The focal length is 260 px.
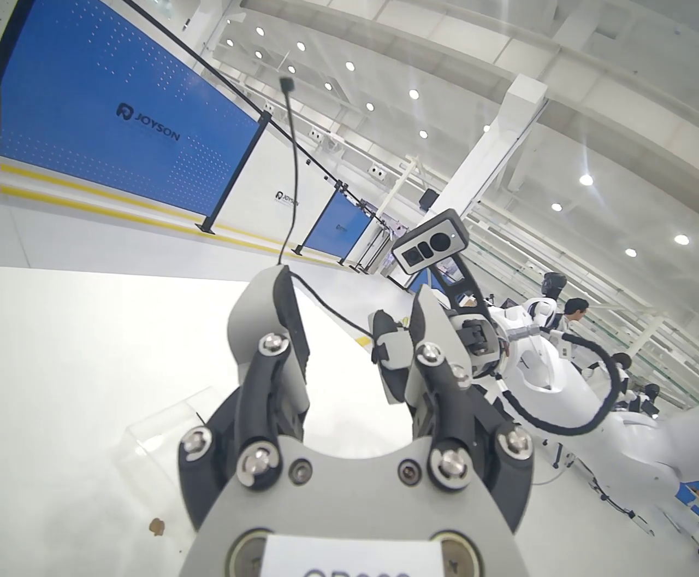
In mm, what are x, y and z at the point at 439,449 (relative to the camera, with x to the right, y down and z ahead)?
(20, 38, 60)

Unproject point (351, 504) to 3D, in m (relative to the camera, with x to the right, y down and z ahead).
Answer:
(-0.001, 0.044, 0.051)

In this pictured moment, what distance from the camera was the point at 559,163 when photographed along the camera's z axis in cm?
353.8

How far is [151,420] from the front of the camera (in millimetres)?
256

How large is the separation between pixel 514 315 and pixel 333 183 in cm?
319.4

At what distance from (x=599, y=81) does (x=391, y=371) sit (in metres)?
4.02

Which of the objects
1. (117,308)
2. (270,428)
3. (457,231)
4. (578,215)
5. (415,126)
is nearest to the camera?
(270,428)

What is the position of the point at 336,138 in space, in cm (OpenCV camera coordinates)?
(-37.1, -304.4, 523.9)

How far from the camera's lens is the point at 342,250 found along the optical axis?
166.70 inches

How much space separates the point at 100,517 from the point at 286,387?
0.24 metres

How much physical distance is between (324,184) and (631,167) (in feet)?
12.51

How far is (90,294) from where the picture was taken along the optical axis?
34.2 cm

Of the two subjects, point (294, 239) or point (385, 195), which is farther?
point (385, 195)

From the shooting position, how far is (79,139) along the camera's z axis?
1343 mm

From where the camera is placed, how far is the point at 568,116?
3029 mm

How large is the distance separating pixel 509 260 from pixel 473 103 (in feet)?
9.21

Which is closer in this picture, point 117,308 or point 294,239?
point 117,308

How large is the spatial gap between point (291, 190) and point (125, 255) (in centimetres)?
172.0

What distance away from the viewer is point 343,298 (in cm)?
292.7

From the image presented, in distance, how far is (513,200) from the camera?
4.66 metres

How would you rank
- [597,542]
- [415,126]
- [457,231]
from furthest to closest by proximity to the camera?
1. [415,126]
2. [597,542]
3. [457,231]

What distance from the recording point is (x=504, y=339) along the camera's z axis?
242 mm
